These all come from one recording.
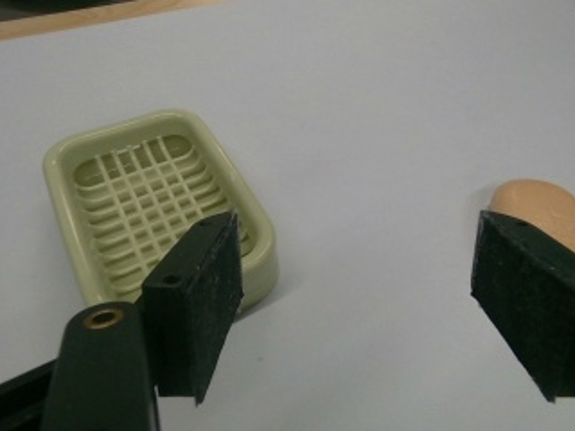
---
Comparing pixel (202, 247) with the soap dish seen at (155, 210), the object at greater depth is the soap dish seen at (155, 210).
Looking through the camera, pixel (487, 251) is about 3.6 inches away.
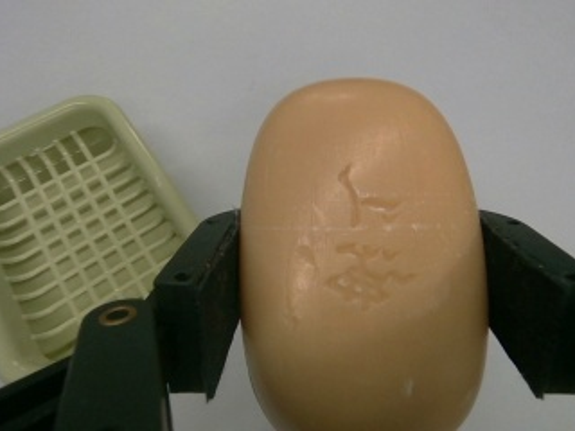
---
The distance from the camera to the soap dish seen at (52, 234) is 7.1 inches.
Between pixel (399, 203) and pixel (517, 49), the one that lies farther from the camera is pixel (517, 49).
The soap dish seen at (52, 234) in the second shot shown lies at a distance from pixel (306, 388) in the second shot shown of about 6.1 inches.
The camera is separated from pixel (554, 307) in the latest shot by 2.5 inches.
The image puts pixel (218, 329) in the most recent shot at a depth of 3.1 inches.
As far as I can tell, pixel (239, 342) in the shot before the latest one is 7.2 inches from the camera.
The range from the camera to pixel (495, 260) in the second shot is 3.2 inches.
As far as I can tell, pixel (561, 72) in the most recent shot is 9.2 inches from the camera.
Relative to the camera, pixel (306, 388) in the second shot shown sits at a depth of 2.9 inches.
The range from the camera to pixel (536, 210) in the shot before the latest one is 8.2 inches.
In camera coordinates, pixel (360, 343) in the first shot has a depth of 7.2 inches.
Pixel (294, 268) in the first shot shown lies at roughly 8.2 inches from the camera.
